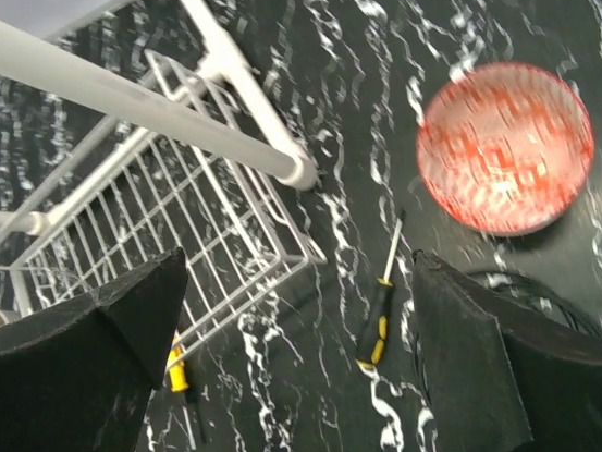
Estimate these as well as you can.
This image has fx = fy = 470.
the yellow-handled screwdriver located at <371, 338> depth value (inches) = 17.8
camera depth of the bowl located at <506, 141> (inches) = 14.7
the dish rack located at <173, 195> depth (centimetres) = 61.2
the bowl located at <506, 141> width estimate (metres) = 0.119
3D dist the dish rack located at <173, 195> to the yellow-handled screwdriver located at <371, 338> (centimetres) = 32.0
